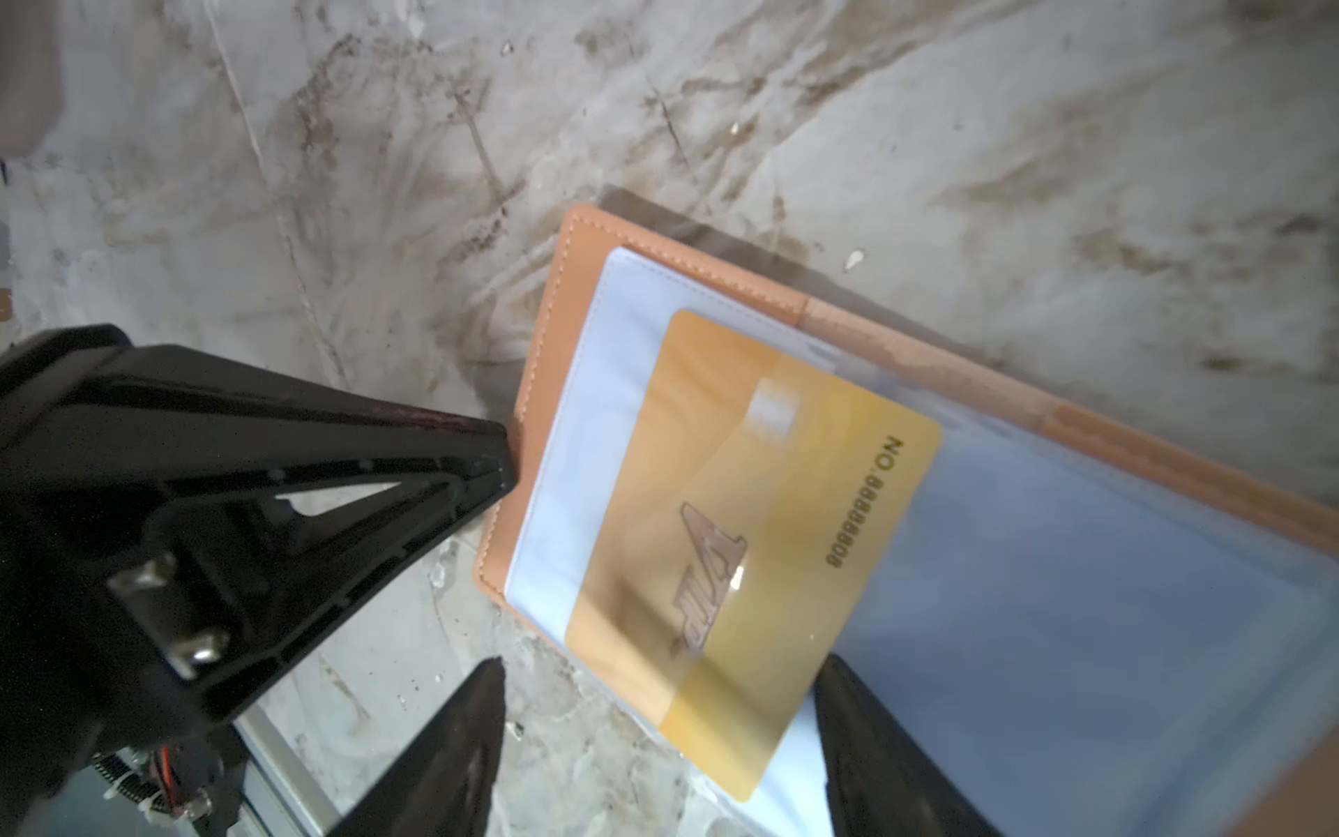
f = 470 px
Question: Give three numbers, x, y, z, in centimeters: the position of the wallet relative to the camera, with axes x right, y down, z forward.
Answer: [7.6, 0.8, 7.3]

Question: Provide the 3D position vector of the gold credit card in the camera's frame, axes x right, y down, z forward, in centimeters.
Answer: [2.2, 0.9, 8.9]

